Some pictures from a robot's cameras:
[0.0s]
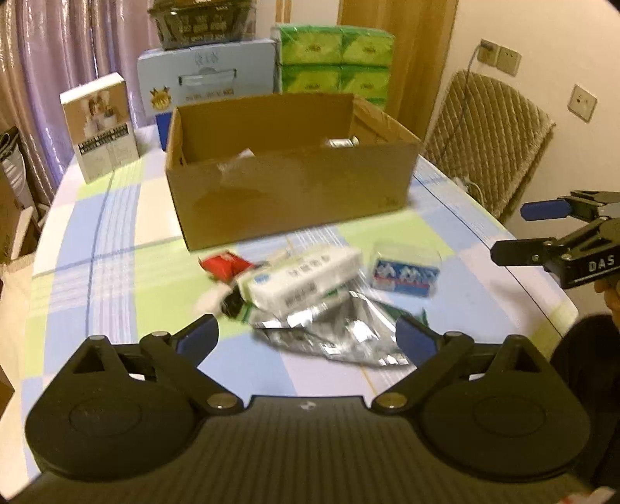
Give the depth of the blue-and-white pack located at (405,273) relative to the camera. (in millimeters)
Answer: About 319mm
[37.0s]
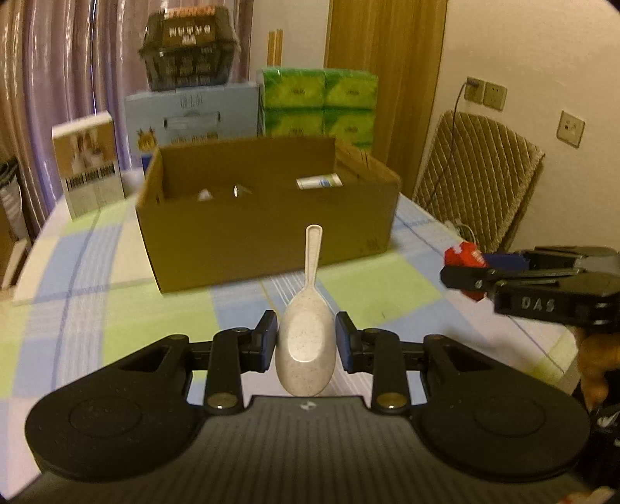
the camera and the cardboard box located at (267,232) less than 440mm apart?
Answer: Yes
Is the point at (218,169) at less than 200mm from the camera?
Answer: No
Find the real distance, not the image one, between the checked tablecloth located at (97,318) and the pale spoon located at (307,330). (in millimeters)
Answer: About 309mm
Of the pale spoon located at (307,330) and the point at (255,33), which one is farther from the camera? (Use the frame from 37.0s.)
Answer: The point at (255,33)
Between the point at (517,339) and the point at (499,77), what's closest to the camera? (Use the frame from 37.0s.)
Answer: The point at (517,339)
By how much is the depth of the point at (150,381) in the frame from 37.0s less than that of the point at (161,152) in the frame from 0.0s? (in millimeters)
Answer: 485mm
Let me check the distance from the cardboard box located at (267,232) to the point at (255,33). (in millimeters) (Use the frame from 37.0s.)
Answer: About 1297mm
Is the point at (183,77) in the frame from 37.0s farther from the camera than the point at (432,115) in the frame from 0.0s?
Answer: No
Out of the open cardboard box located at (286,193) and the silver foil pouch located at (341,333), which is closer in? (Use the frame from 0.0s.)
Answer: The silver foil pouch
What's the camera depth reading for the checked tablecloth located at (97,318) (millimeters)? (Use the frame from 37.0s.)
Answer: About 291mm
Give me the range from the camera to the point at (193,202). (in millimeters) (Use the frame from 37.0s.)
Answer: About 285mm
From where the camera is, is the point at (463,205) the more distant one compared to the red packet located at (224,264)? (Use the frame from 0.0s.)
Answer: Yes
